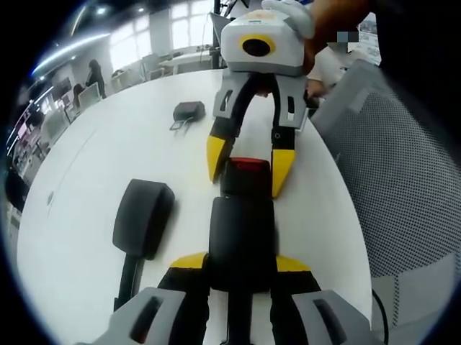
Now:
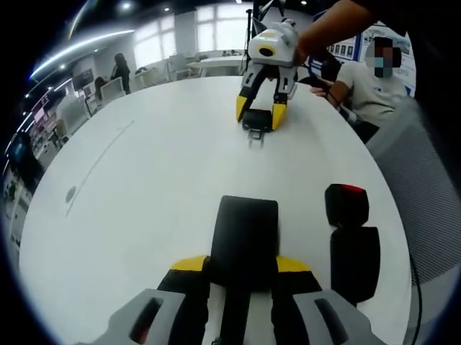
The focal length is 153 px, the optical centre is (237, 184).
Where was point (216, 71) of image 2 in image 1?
[189, 67]
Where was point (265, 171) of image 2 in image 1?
[177, 155]
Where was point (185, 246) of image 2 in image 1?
[112, 220]
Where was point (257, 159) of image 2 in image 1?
[175, 146]
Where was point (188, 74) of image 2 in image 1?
[161, 73]
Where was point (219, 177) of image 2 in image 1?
[142, 165]
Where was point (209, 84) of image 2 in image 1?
[166, 83]
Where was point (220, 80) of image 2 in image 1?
[178, 77]
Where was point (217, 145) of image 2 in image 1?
[148, 139]
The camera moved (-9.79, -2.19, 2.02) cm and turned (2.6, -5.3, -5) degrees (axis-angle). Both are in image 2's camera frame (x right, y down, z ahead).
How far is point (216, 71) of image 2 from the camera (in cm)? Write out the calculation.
In image 1: (189, 67)
Lens distortion: too large to triangulate
Depth: about 192.6 cm
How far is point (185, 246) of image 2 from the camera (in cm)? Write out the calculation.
In image 1: (112, 220)
Lens distortion: too large to triangulate
Depth: about 13.3 cm
